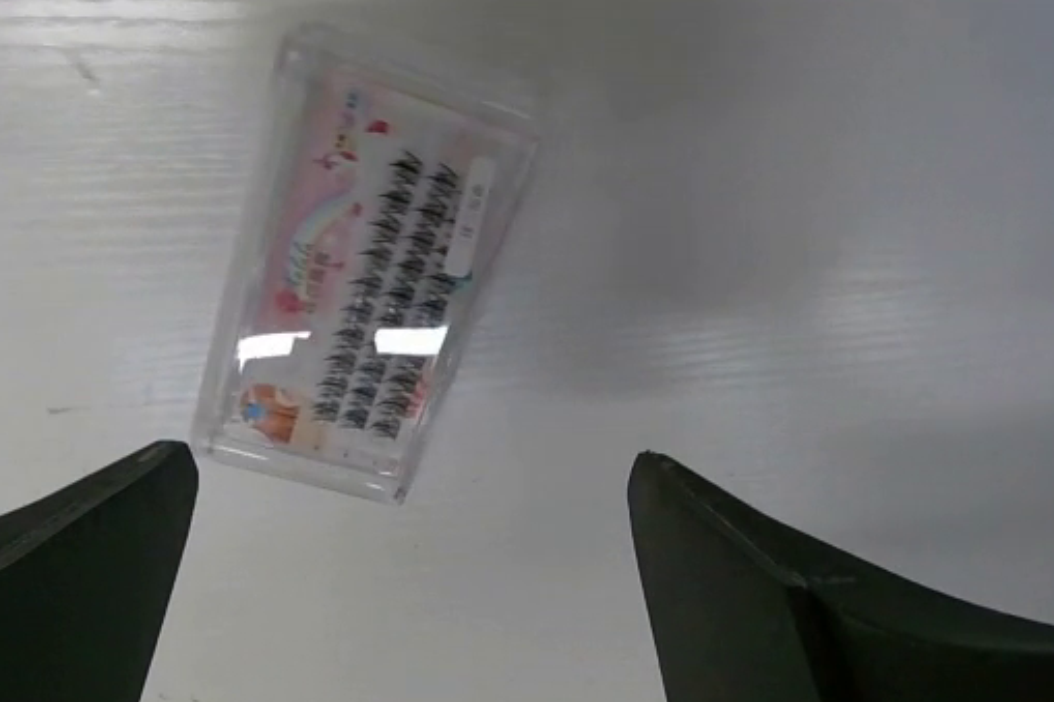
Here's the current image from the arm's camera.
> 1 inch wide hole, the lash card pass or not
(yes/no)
no
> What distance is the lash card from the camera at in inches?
7.8
